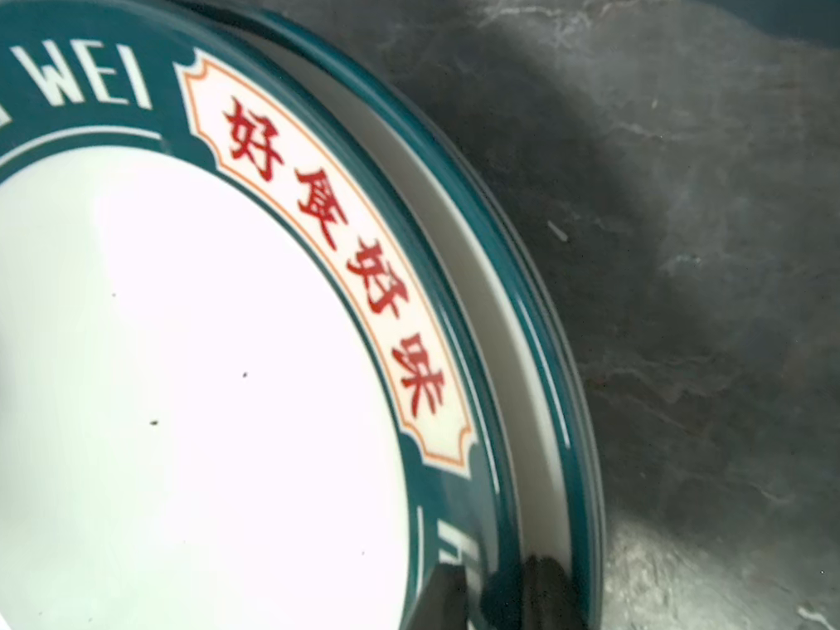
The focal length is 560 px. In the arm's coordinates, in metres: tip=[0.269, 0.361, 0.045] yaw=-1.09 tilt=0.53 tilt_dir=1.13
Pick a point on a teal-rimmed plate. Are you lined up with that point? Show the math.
Teal-rimmed plate: at (124, 370)
Spot straight below the gripper: (483, 586)
Error right in the image: about -0.096 m
Error up in the image: about 0.025 m
Image right, in the arm's axes = (cos(yaw), sin(yaw)) = (cos(-1.09), sin(-1.09)) = (0.462, -0.887)
Image up, in the arm's axes = (-sin(yaw), cos(yaw)) = (0.887, 0.462)
Move = error right * image right + error up * image up = -0.096 * (0.462, -0.887) + 0.025 * (0.887, 0.462) = (-0.022, 0.097) m
New position = tip + move = (0.269, 0.361) + (-0.022, 0.097) = (0.247, 0.458) m
Distance to move = sqrt((-0.022)^2 + 0.097^2) = 0.099 m
Lined up (within 0.02 m)? 0.099 >= 0.02, so no
